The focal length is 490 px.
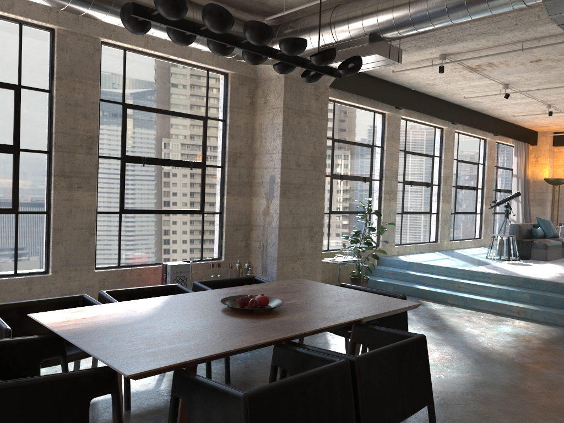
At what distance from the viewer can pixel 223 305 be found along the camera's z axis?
3.40m

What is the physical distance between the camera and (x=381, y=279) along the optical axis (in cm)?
843

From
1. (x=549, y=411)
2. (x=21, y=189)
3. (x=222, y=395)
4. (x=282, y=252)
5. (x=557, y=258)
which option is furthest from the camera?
(x=557, y=258)

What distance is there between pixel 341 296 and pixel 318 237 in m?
3.23

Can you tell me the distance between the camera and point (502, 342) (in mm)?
5420

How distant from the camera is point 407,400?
2.73m

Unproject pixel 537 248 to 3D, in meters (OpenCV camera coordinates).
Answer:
(5.01, 0.73, 9.56)

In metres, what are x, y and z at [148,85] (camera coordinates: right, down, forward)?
(-1.58, -1.50, 5.79)

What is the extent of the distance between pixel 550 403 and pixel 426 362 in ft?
5.40

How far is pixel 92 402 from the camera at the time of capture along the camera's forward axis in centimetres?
351

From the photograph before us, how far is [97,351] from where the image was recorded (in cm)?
236

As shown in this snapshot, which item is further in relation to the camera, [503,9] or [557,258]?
[557,258]

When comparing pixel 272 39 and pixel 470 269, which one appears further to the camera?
pixel 470 269

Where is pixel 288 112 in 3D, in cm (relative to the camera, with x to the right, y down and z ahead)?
(8, -132, 653)

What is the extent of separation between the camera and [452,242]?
36.8 feet

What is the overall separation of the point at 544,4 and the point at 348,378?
3.30 m

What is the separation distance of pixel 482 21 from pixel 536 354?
3.42 meters

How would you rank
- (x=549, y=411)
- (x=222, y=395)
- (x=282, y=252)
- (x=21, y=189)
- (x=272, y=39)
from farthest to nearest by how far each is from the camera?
(x=282, y=252), (x=272, y=39), (x=21, y=189), (x=549, y=411), (x=222, y=395)

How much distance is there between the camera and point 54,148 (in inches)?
198

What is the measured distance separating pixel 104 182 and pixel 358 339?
355 centimetres

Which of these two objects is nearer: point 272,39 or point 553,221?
point 272,39

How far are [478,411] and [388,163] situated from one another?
20.1ft

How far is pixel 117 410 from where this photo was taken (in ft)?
7.67
